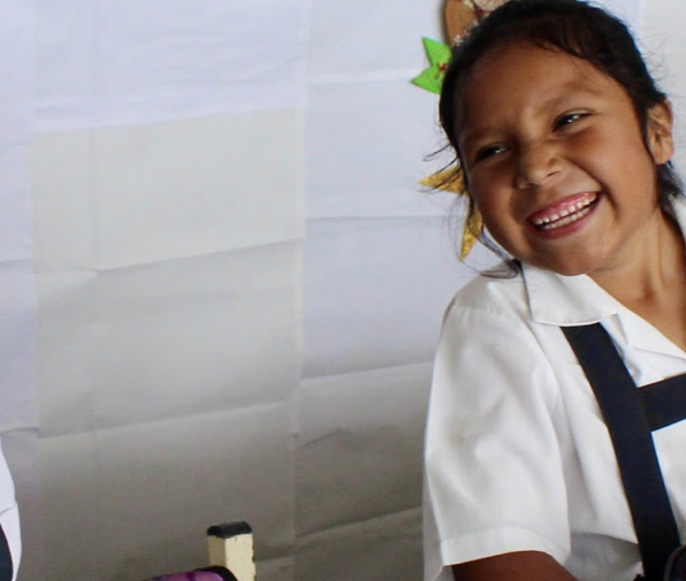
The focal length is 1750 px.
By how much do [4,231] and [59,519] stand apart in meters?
0.43

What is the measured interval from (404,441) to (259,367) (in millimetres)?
306

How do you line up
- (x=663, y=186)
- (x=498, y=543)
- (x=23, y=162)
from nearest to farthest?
(x=498, y=543) → (x=663, y=186) → (x=23, y=162)

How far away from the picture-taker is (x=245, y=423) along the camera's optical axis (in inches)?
100

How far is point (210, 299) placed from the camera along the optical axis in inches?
96.8

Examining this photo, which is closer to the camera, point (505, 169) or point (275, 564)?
point (505, 169)

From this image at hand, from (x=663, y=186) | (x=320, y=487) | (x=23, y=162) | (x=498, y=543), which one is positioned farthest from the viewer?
(x=320, y=487)

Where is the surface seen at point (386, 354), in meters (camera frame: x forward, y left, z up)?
(2.66, -0.06, -0.10)

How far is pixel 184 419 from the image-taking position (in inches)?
97.8

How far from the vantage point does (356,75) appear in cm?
250

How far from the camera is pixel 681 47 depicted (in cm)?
282

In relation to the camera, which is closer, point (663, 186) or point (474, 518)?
point (474, 518)

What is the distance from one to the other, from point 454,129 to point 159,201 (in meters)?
0.74

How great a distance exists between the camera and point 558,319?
156 centimetres

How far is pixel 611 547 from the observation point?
5.11 feet

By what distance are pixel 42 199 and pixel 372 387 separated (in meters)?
0.64

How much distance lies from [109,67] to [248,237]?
0.34 m

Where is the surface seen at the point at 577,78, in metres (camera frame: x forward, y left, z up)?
(1.65, -0.21, 0.19)

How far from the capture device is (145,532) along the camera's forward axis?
249 centimetres

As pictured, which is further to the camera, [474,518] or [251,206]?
[251,206]

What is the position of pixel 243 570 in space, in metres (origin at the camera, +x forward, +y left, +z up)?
(1.51, 0.09, -0.24)

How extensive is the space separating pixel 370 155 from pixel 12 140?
1.85 feet

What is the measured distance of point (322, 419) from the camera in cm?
262
